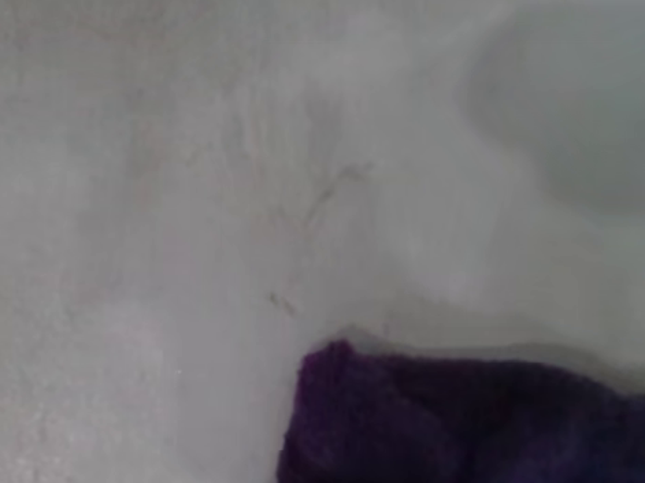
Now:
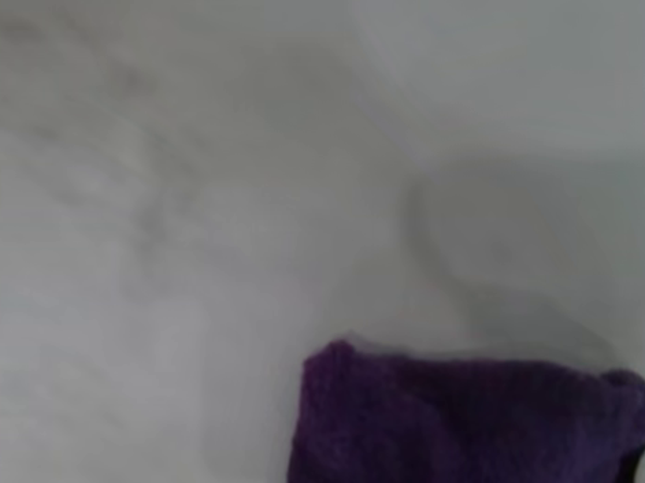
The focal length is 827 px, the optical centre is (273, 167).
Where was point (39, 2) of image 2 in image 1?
out of view
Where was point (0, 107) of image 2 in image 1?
out of view
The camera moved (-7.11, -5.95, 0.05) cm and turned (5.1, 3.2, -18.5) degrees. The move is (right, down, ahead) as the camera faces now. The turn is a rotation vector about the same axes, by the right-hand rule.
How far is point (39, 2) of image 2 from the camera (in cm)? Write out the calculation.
In image 1: out of view, so can't triangulate
Estimated depth: about 21.4 cm
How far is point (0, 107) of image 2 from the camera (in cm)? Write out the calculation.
In image 1: out of view, so can't triangulate
Estimated depth: about 21.0 cm
